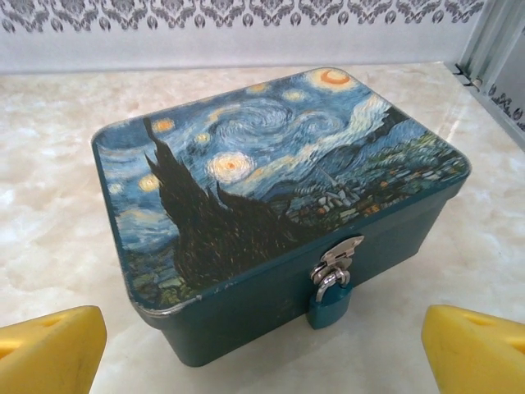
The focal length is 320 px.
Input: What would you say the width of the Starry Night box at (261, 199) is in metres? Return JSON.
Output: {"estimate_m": 0.173}
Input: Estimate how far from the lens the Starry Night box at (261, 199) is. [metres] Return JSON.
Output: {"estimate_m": 0.149}
